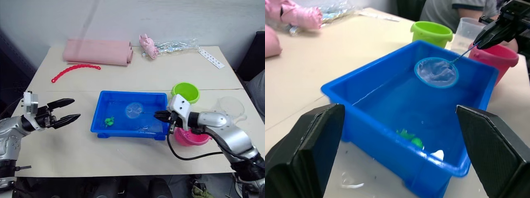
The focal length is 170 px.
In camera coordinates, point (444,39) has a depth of 0.438 m.
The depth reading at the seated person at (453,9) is 0.920 m.
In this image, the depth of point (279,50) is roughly 0.409 m.
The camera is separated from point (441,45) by 0.449 m.
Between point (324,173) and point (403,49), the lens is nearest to point (324,173).
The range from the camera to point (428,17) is 1.060 m.
